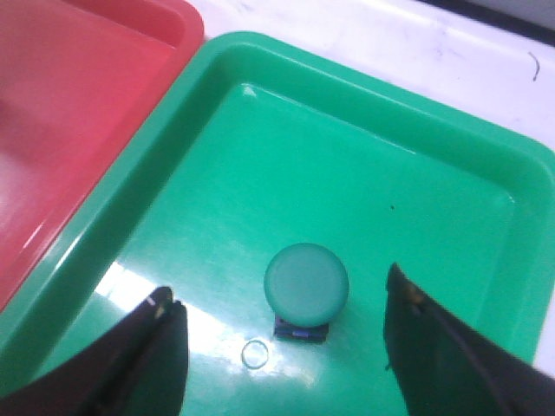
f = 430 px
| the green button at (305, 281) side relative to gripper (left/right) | right |
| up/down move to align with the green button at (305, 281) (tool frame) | 3.0 centimeters down |
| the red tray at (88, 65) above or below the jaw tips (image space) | above |
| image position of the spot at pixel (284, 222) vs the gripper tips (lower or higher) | higher |
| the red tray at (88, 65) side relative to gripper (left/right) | left |
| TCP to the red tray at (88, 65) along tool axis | 24.8 centimeters |
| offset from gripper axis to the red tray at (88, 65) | 14.9 centimeters left, 5.0 centimeters up |
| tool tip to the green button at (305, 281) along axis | 6.6 centimeters |
